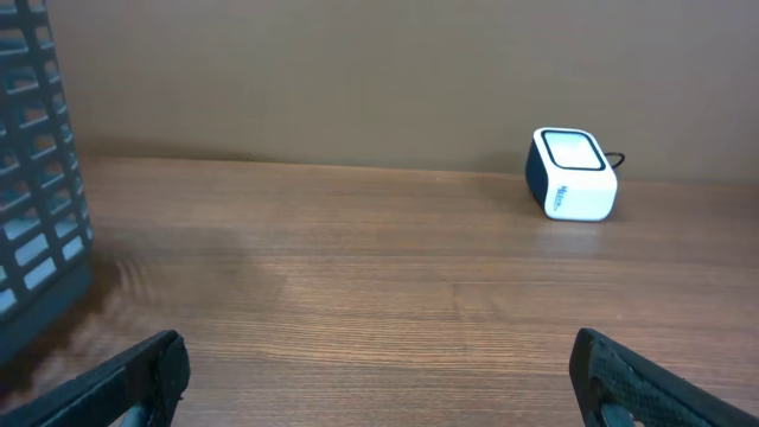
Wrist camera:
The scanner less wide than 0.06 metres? No
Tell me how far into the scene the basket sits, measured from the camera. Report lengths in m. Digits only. 0.282
